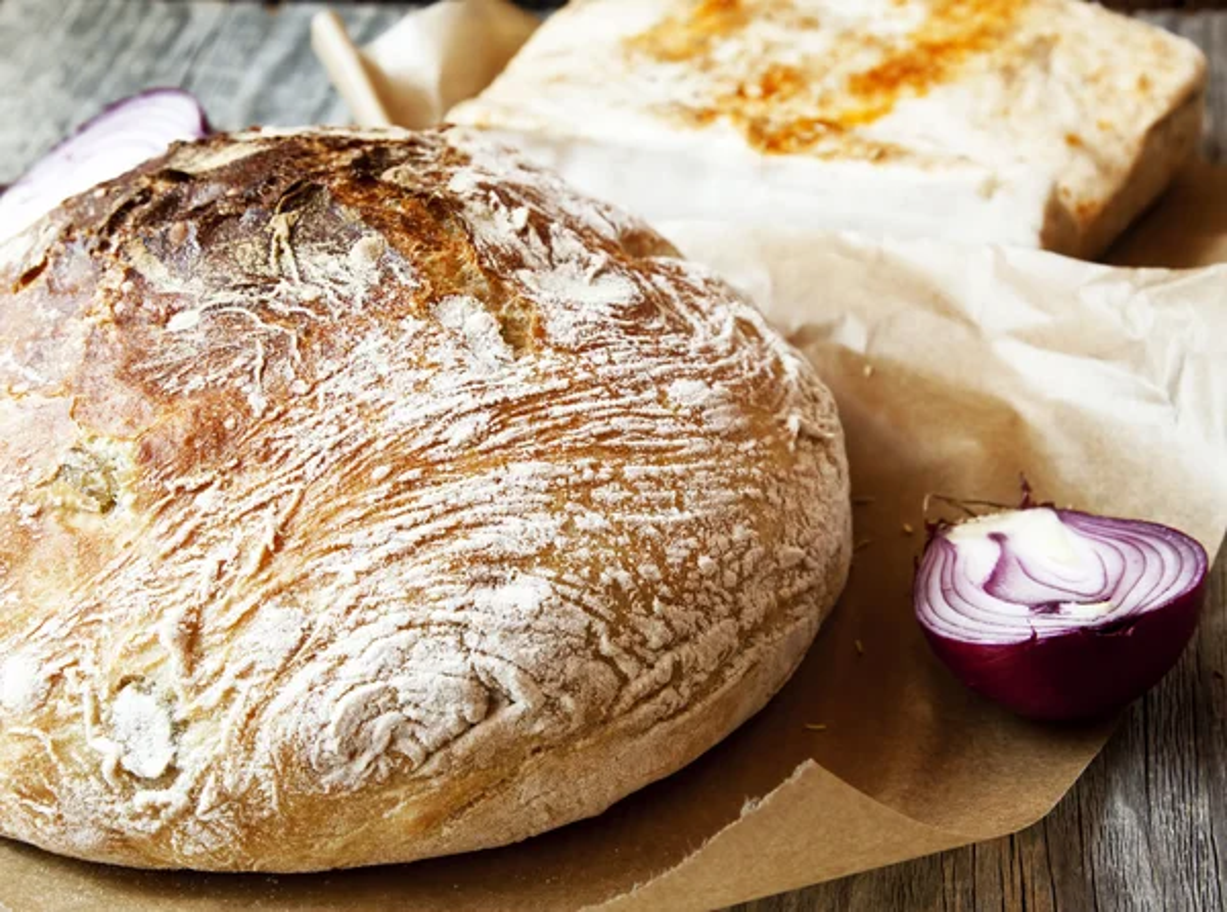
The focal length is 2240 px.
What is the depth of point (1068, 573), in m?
0.562
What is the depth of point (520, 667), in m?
0.511
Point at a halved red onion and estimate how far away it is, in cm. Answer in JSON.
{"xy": [1060, 606], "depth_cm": 55.2}
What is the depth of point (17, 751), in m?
0.515
